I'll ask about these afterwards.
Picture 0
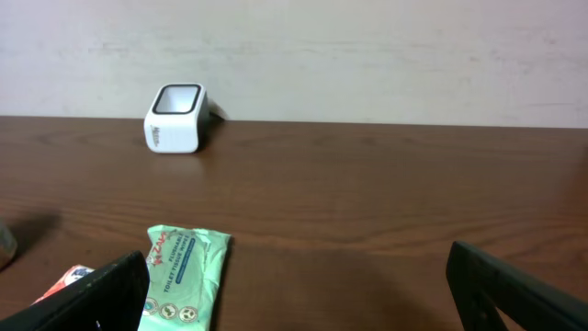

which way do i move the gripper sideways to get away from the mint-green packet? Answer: right
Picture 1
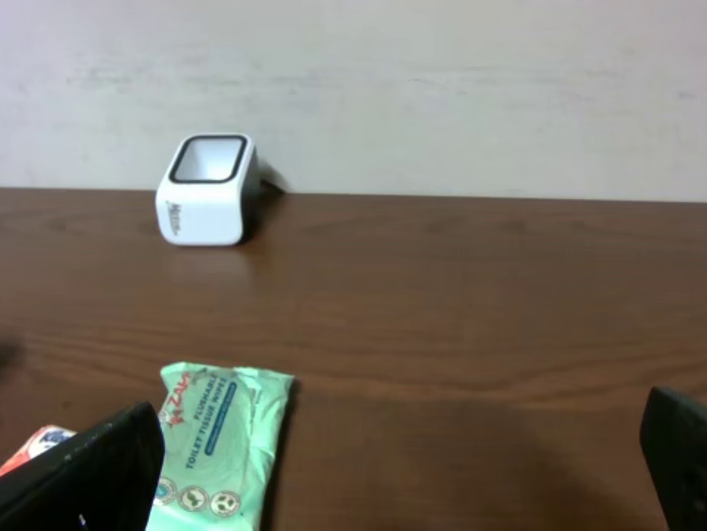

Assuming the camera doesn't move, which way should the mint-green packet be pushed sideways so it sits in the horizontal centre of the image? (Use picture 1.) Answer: right
